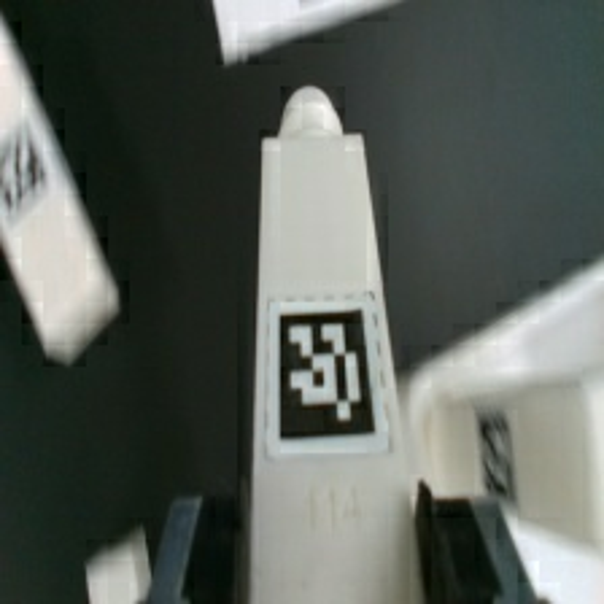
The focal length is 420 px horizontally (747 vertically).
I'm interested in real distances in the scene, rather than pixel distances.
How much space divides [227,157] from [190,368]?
0.071 meters

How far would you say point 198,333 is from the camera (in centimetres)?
23.2

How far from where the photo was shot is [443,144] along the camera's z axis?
0.273m

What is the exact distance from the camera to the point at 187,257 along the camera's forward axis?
236 millimetres

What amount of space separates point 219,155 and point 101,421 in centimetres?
10.3

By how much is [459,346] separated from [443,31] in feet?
0.391

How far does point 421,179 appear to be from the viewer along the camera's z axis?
0.267m

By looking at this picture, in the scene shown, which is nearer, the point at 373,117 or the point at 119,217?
the point at 119,217

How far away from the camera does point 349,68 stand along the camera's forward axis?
0.879ft

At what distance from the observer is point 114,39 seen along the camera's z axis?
0.802 feet

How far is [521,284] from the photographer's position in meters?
0.270

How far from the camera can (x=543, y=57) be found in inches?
11.62

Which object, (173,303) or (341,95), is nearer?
(173,303)

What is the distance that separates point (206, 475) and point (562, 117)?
26.6 cm

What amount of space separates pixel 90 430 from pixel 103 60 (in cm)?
11.6

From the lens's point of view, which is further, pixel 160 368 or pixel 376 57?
pixel 376 57

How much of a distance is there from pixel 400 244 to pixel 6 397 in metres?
0.217

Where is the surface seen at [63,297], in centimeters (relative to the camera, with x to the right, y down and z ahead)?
(-11.0, 0.0, 19.4)

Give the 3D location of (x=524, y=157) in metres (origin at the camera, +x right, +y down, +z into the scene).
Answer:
(0.144, -0.052, 0.282)

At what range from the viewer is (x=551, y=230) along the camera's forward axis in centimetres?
27.8

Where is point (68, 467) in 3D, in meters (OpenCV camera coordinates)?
(-0.120, 0.048, 0.215)
